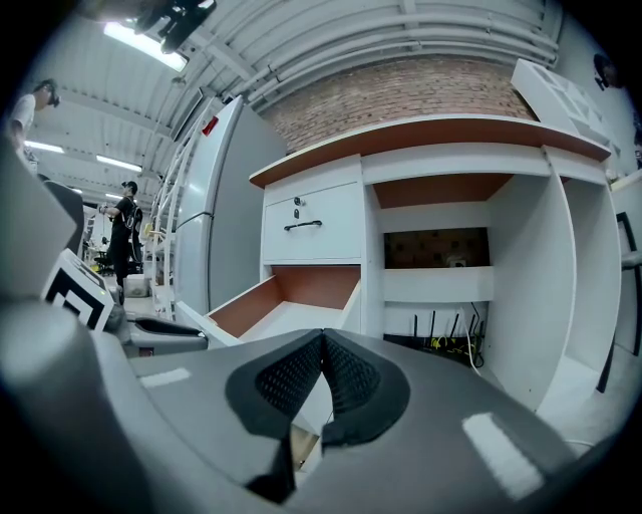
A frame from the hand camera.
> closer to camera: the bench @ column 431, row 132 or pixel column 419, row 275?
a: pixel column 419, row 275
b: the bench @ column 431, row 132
b: the bench @ column 431, row 132
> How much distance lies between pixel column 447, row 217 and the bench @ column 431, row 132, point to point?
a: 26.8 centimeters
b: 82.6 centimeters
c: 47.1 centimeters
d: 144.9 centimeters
c: 47.1 centimeters
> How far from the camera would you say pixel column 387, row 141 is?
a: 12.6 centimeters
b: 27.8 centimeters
b: 27.8 centimeters
